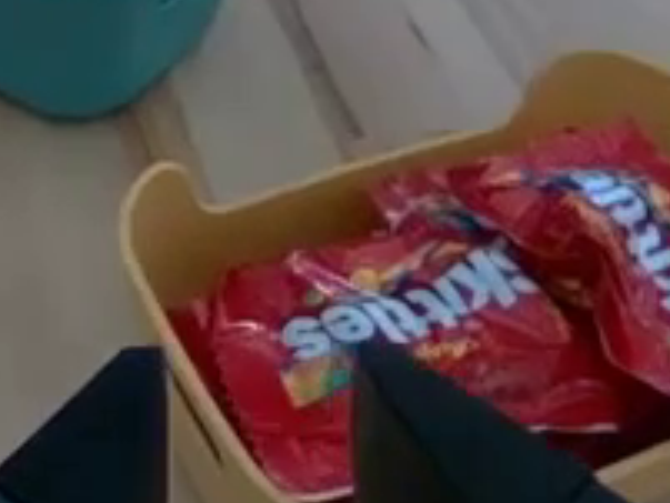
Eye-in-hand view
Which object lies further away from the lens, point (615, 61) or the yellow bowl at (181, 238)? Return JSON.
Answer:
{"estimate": "point (615, 61)"}
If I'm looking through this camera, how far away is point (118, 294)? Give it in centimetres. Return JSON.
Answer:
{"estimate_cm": 28.8}
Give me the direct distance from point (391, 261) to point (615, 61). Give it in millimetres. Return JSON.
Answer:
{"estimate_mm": 97}
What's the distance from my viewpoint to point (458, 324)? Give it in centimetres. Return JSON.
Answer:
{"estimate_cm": 22.0}
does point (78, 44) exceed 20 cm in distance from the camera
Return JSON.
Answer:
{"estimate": true}
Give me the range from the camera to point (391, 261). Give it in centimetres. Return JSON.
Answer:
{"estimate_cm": 23.4}
